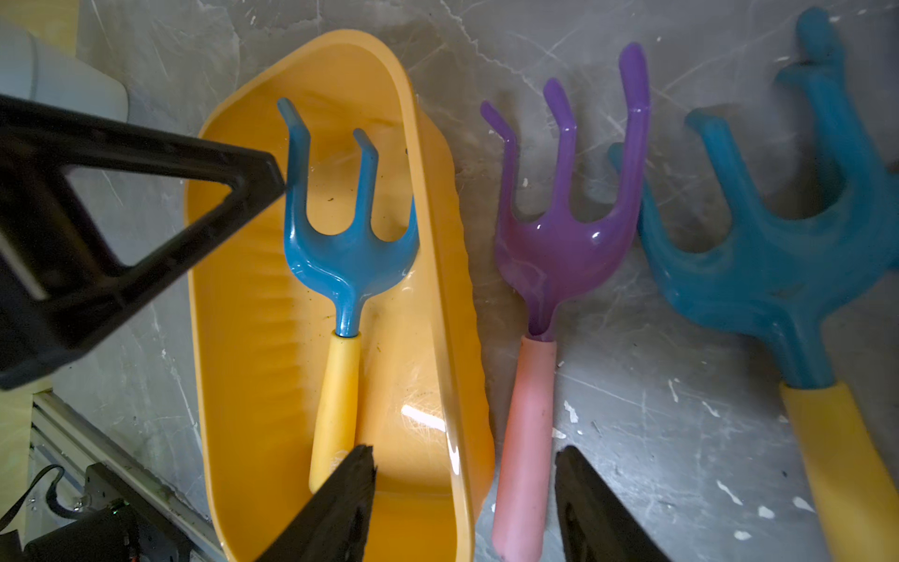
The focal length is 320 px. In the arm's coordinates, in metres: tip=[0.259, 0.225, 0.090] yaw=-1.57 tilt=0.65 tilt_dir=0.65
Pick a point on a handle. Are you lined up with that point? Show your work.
Handle: at (519, 520)
Going straight down, the gripper lands at: (515, 400)
Offset right in the image ≈ 0.003 m
Offset up in the image ≈ -0.051 m
Image right, in the arm's axes = (cos(yaw), sin(yaw)) = (cos(-1.57), sin(-1.57)) = (0.001, -1.000)
Image up, in the arm's axes = (-sin(yaw), cos(yaw)) = (1.000, 0.001)
Move = offset right × image right + offset up × image up = 0.003 × (0.001, -1.000) + (-0.051) × (1.000, 0.001) = (-0.051, -0.003) m
Target = tip + move = (0.259, 0.225) + (-0.051, -0.003) = (0.208, 0.222) m
Distance to move = √((-0.051)² + (-0.003)²) = 0.051 m
Lined up (within 0.02 m)? 0.051 ≥ 0.02, so no
